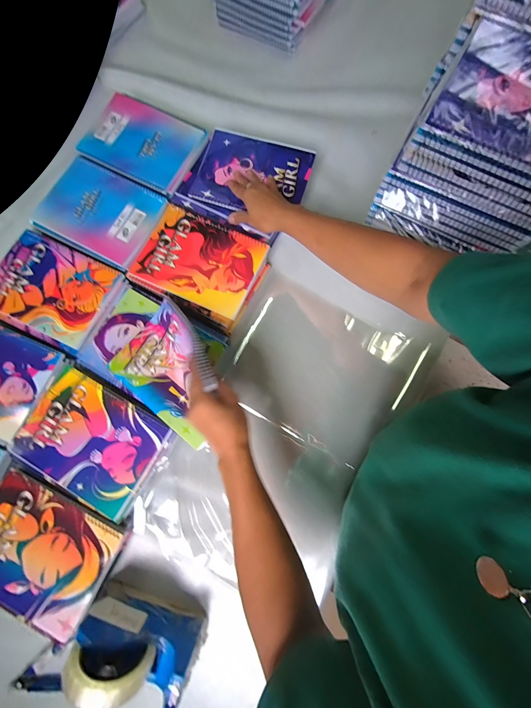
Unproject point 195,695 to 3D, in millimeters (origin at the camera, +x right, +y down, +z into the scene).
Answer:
(-103, 506, 388)

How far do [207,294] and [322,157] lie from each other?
391 millimetres

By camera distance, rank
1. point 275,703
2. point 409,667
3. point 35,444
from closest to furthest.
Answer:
point 409,667
point 275,703
point 35,444

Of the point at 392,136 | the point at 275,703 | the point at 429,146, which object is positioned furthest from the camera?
the point at 392,136

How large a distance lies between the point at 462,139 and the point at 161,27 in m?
0.737

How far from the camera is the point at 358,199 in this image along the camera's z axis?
1.724 feet

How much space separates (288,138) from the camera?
55.4 cm

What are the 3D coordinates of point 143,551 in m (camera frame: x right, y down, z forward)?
(-0.189, 0.304, 0.404)

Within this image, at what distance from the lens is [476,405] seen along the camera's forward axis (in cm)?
22.2

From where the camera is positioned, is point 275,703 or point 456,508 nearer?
point 456,508

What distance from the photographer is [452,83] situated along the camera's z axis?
0.343 m

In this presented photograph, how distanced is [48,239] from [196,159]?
30.2 centimetres

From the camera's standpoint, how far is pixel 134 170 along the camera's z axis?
48.2 cm

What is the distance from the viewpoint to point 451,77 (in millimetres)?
341

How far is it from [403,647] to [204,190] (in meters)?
0.602

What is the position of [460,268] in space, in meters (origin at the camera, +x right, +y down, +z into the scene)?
(0.180, -0.079, 0.242)

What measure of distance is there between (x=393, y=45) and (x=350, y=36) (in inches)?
4.12

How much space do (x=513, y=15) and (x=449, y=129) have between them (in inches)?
6.56

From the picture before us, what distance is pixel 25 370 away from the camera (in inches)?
16.42

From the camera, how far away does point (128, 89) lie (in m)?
0.558

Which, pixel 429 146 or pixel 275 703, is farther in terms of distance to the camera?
pixel 429 146

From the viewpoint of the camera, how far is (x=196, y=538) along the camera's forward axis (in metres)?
0.416
